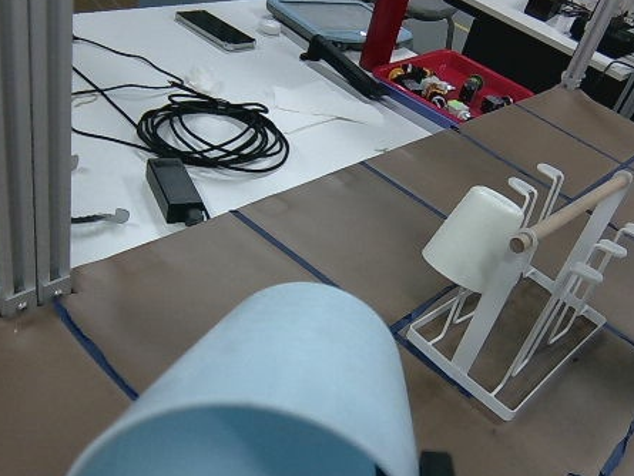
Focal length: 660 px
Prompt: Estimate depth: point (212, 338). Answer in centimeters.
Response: 16.4

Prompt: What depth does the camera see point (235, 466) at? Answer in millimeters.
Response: 177

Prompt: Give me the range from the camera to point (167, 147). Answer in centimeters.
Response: 97.0

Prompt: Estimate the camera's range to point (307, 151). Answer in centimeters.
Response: 107.8

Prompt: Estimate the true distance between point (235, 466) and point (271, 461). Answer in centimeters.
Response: 1.1

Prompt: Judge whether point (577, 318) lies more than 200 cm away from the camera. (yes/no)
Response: No.

